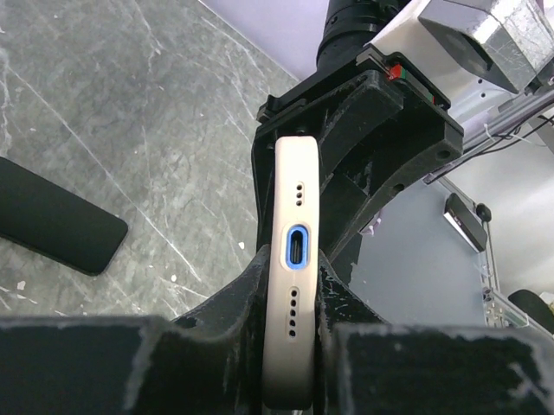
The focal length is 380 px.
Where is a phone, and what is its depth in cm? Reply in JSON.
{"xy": [4, 199], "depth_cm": 35.6}
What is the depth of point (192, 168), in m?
0.519
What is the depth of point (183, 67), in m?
0.596
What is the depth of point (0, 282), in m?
0.332
